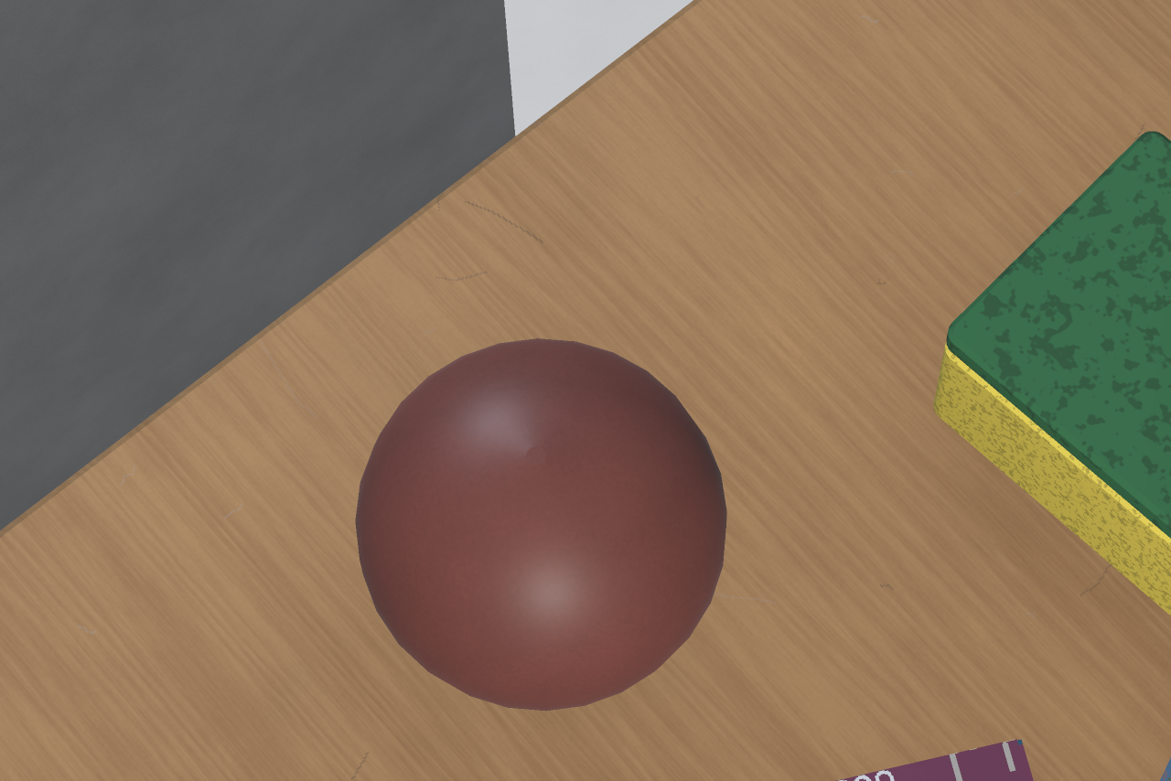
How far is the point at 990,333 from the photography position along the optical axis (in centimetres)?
63.1

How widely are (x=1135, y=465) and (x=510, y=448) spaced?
4.51 inches

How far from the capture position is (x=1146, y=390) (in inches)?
24.67

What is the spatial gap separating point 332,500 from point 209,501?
23 millimetres

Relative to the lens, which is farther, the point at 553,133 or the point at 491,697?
the point at 553,133

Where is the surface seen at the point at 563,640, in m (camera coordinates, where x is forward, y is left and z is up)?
(0.597, 0.004, -0.043)

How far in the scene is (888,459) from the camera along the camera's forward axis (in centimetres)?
66.4

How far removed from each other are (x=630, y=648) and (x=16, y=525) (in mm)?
132

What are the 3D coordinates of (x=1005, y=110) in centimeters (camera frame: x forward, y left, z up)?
(69.2, -8.4, 5.6)

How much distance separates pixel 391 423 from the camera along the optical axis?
616 mm

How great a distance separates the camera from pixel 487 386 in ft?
1.98

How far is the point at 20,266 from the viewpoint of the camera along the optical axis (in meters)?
1.11

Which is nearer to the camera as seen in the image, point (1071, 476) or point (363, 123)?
point (1071, 476)

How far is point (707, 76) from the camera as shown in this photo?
0.70 metres

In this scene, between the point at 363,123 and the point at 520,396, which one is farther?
the point at 363,123

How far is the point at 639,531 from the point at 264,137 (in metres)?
0.59

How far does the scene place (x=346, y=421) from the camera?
0.67 metres

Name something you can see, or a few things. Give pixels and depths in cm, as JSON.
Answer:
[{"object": "ball", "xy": [541, 524], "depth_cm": 59.1}]
